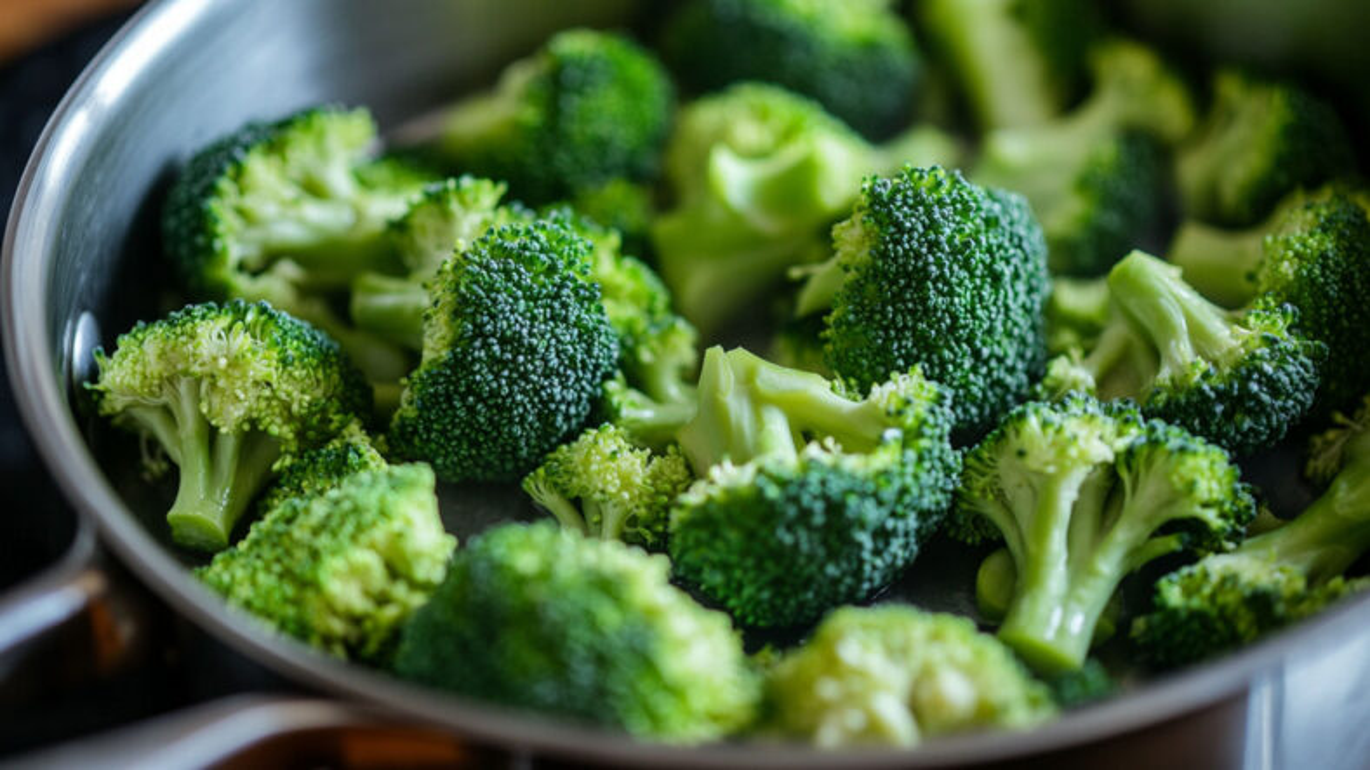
### Camera-to-green broccoli floret at pixel (579, 638) range?
Around 28.1 centimeters.

### How long is the green broccoli floret at pixel (579, 638)?
Around 4.8 centimeters.

